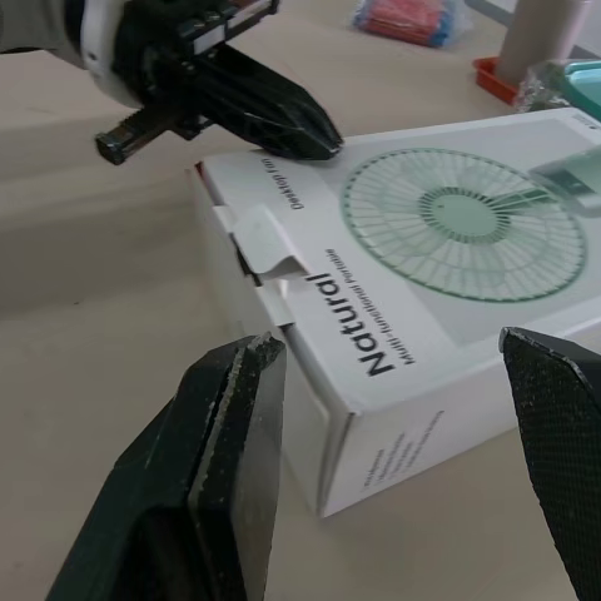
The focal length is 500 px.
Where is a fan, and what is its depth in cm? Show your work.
Position in the image: (462, 224)
Edges: (344, 195), (584, 255)
Span in the image = √((584 - 344)² + (255 - 195)²) = 247 px
True span ≈ 10.6 cm
Depth = focal length · true span / span in the image = 500 · 10.6 / 247 = 21.5 cm
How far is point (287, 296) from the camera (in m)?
0.172
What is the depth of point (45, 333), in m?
0.236
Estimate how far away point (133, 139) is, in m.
0.213
